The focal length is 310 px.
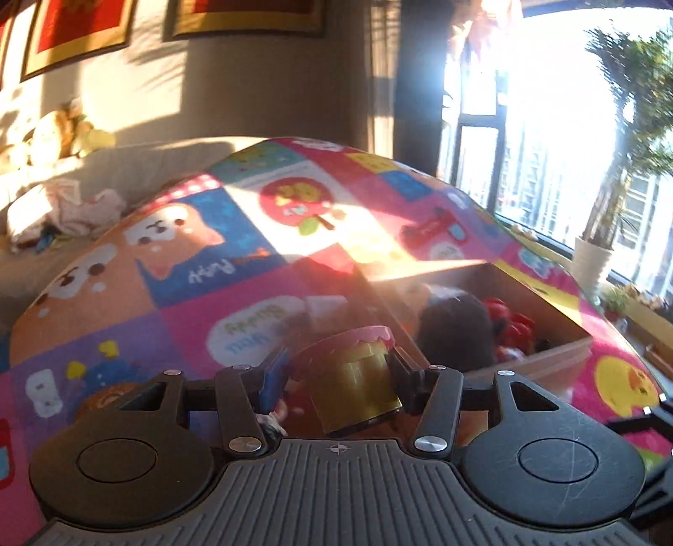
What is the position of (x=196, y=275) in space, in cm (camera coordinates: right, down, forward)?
(-17.4, -0.2, 36.3)

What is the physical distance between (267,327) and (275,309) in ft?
0.12

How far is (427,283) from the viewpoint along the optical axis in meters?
0.38

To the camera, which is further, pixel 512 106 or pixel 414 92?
pixel 512 106

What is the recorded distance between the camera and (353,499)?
0.150 feet

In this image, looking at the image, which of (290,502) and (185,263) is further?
(185,263)

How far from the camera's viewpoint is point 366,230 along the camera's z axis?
529mm

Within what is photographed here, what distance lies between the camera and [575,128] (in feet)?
6.02

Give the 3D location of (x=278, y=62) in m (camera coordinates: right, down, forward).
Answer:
(-0.266, -0.966, 1.158)

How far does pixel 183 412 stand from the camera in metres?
0.07

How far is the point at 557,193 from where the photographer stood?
2.23m

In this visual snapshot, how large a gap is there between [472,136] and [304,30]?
243.6cm

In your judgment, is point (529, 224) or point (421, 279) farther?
point (529, 224)

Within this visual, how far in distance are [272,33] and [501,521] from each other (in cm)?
158.8

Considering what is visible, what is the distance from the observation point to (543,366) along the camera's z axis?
0.682 feet

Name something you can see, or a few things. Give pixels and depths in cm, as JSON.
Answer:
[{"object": "pink lid", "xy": [356, 339], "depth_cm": 12.9}, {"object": "pale cardboard box", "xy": [560, 357], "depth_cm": 21.2}]

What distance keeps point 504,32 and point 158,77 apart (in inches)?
91.89

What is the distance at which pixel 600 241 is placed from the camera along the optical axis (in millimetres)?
1410
